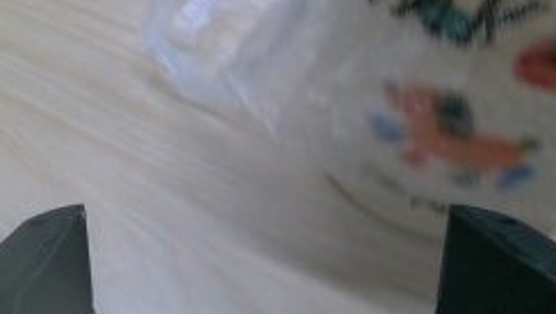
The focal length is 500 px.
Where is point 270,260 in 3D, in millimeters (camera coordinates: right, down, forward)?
(-4, 42, 199)

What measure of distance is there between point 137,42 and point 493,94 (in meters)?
0.205

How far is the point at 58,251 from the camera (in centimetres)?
7.8

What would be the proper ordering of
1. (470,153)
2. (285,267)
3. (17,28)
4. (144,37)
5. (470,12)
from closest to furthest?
(470,12) < (470,153) < (285,267) < (144,37) < (17,28)

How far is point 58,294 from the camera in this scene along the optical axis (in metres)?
0.077

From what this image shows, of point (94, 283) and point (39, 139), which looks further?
point (39, 139)

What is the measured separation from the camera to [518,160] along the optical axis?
170 mm

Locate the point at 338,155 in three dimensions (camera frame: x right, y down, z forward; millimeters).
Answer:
(23, 0, 199)

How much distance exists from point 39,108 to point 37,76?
1.04 inches

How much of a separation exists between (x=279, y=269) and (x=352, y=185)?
4.8 centimetres

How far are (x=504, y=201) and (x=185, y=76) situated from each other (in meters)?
0.168

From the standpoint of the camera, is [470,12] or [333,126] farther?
[333,126]

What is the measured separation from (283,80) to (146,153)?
86 mm

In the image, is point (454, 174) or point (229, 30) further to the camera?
point (229, 30)

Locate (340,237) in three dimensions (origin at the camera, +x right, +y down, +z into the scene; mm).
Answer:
(26, 34, 209)

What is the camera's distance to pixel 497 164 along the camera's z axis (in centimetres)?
17.4

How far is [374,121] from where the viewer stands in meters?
0.178

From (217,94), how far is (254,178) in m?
0.060

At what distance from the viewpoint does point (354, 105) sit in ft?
0.577

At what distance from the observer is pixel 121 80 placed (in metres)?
0.265

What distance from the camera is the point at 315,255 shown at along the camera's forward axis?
202 mm

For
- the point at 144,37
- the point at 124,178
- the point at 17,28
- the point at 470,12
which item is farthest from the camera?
the point at 17,28

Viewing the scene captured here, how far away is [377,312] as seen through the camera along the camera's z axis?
18.8 centimetres
